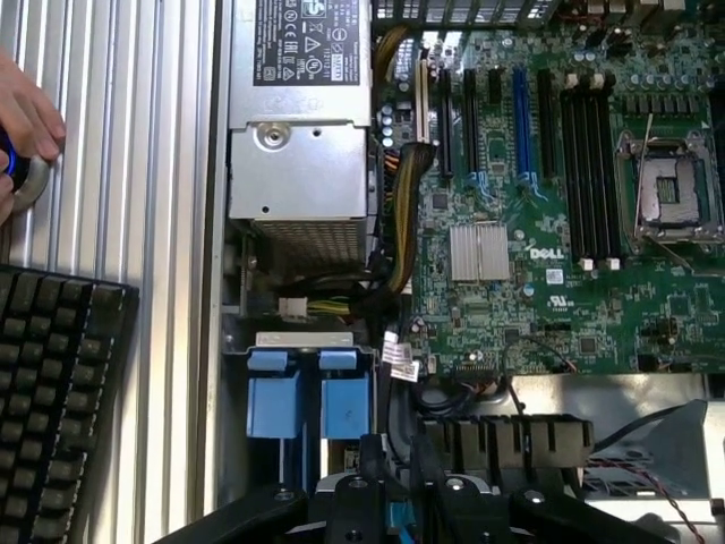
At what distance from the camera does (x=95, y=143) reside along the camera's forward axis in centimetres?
38.5

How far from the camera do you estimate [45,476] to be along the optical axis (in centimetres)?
31.2

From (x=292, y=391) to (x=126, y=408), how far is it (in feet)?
0.75

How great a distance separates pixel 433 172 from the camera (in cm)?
35.5

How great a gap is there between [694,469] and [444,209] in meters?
0.23

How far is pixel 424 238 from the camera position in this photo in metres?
0.35

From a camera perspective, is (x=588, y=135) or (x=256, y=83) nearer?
(x=256, y=83)

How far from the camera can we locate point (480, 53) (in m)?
0.37

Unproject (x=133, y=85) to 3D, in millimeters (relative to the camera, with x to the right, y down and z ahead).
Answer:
(-203, -171, 392)

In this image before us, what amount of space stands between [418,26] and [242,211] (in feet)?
0.88

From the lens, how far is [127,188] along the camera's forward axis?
1.246 feet

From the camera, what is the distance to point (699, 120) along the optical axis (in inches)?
14.14

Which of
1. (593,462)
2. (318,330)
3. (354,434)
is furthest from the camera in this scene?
(593,462)

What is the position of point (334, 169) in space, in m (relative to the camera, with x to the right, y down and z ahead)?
(-0.012, -0.049, 0.204)

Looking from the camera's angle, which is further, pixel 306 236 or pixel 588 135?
pixel 588 135

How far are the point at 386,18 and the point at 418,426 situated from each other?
31.7 centimetres

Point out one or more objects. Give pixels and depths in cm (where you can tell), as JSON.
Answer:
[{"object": "thin blue wire", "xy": [395, 524]}, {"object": "black keyboard", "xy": [58, 398], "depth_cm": 32.0}]

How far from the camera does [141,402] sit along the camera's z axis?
35.6 centimetres
